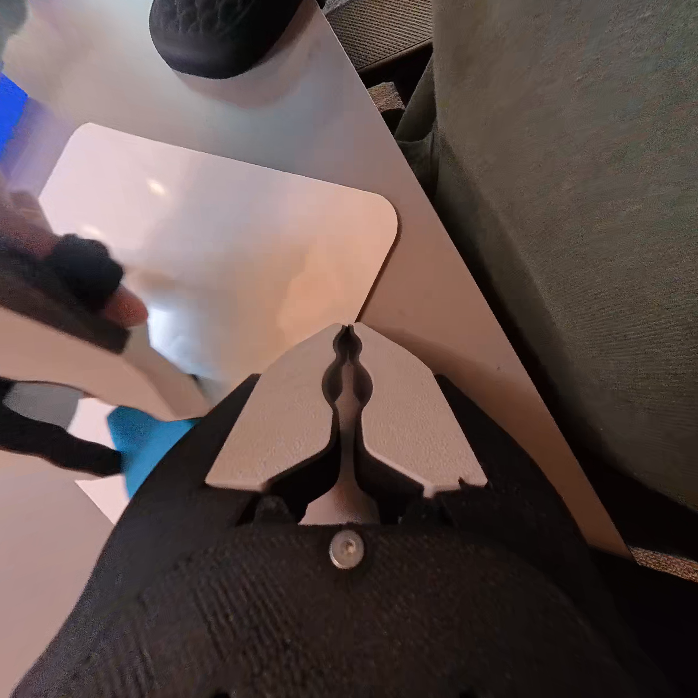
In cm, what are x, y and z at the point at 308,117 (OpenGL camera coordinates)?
(-2.5, 14.4, -18.2)

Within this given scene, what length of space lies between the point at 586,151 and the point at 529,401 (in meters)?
0.087

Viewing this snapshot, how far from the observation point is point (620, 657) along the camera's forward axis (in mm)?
42

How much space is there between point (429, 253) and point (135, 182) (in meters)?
0.232

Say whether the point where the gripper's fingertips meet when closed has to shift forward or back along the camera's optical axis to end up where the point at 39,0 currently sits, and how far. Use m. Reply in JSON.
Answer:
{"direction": "forward", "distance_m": 0.197}

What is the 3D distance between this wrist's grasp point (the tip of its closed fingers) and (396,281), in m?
0.034

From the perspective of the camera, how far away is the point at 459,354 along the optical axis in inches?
5.16

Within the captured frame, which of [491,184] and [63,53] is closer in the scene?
[491,184]

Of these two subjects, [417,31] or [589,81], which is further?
[417,31]

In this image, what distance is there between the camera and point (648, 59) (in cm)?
7.4

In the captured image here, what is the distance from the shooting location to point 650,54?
74 mm

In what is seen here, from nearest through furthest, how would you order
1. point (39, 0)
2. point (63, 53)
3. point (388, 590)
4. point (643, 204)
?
point (388, 590) < point (643, 204) < point (63, 53) < point (39, 0)

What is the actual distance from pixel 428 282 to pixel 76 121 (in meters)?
0.358

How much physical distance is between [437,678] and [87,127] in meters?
0.405

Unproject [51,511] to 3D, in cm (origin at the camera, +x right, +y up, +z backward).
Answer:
(-19.3, -10.6, -19.0)

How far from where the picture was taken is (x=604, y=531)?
0.344 feet

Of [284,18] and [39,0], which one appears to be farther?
[39,0]

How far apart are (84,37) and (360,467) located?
481 mm

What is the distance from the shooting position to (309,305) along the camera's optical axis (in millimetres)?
158

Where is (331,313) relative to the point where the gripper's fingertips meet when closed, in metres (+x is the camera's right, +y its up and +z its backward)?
(-0.009, 0.010, -0.009)

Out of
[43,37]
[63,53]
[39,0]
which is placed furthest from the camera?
[39,0]

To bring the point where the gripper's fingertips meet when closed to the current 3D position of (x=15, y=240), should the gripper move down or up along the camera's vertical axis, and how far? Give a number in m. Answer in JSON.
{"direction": "up", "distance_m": 0.026}

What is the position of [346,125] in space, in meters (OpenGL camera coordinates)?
(-0.002, 0.132, -0.172)

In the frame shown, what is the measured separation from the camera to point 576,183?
9.3 cm

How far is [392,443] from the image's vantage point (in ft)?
0.240

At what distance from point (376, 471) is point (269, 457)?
2.6 cm

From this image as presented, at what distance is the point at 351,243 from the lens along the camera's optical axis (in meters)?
0.157
